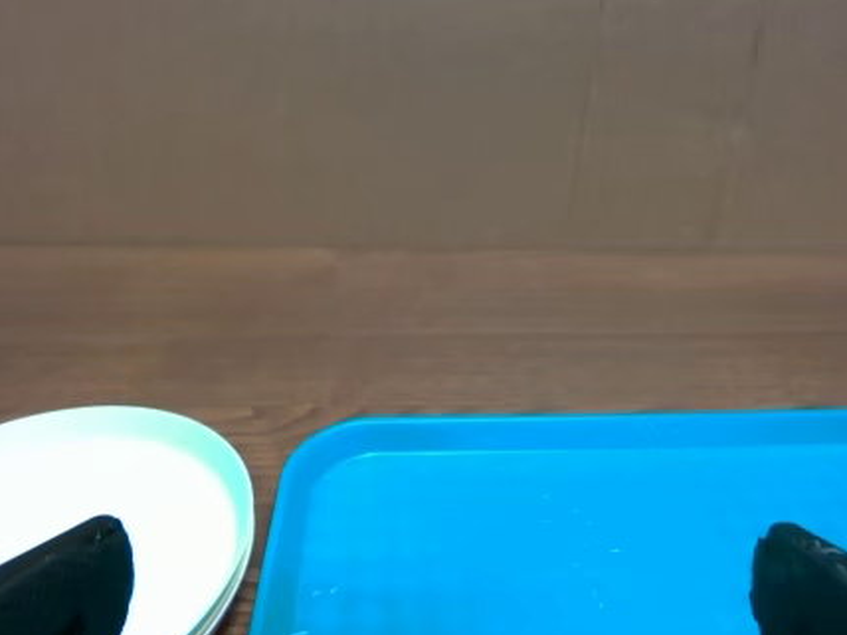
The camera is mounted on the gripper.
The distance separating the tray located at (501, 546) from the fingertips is 22 centimetres.
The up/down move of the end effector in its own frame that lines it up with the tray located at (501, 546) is 16 centimetres down.
